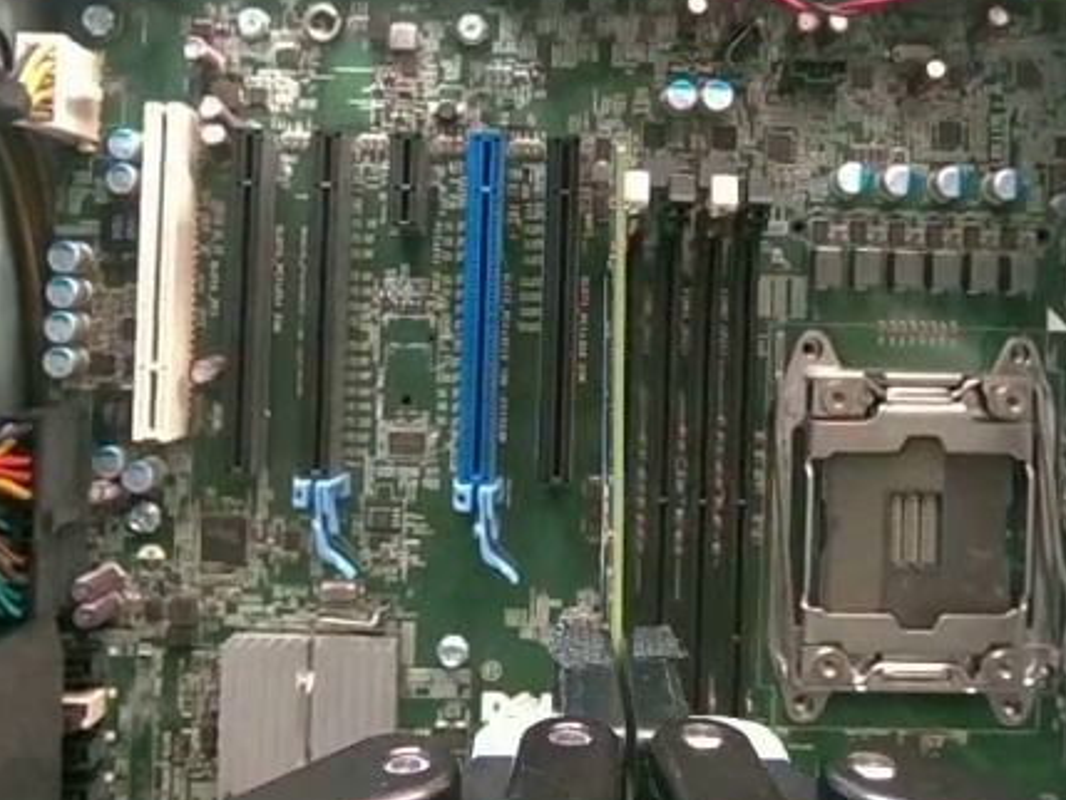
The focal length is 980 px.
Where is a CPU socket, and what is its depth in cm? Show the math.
Location: (920, 555)
Edge pixels: (913, 692), (920, 374)
Apparent size = sqrt((920 - 913)^2 + (692 - 374)^2) = 318 px
Actual size ≈ 8.3 cm
Depth = focal length * actual size / apparent size = 980 * 8.3 / 318 = 25.6 cm
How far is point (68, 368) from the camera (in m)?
0.251
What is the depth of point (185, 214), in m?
0.253
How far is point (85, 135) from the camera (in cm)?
25.3
